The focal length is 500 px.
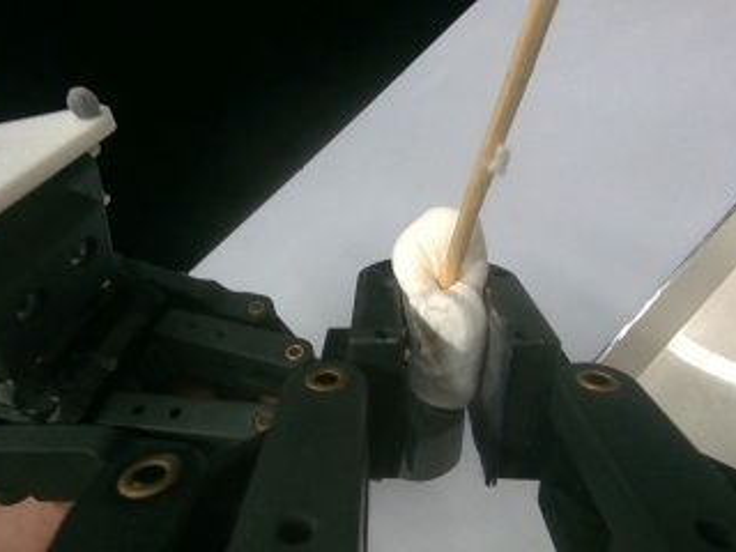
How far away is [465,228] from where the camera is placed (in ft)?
0.30

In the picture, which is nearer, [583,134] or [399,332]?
[399,332]

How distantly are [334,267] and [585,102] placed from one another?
0.18m

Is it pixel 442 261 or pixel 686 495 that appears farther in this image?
pixel 442 261

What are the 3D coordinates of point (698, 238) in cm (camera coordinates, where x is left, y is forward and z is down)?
(-13.8, 20.3, -1.6)

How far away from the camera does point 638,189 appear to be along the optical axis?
9.23 inches

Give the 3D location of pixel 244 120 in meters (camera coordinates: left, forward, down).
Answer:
(0.205, 0.840, -0.259)

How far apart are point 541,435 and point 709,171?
20.3 cm

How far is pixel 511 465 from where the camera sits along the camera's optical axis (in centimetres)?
8.2

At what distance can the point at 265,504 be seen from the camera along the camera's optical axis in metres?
0.05

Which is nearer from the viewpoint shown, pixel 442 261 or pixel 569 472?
pixel 569 472

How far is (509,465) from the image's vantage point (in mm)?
82

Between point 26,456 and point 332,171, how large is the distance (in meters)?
0.32

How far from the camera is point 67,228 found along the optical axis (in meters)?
0.14

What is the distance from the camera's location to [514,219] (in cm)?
26.7

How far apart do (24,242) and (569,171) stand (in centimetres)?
24.4

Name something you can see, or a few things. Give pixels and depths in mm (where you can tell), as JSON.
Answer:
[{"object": "white marshmallow", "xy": [445, 346], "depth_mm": 89}, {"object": "thin wooden skewer", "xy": [495, 139]}]

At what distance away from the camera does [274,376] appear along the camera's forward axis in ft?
0.48
